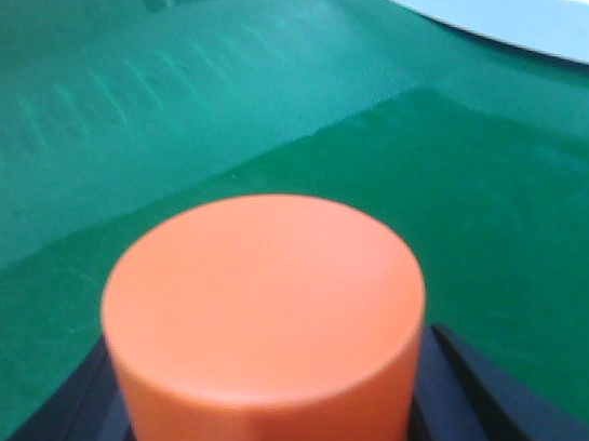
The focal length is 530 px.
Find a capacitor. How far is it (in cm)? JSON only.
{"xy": [263, 326], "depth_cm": 7.2}
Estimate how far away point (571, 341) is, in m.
0.240
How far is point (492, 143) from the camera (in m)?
0.335
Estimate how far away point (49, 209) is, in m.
0.312
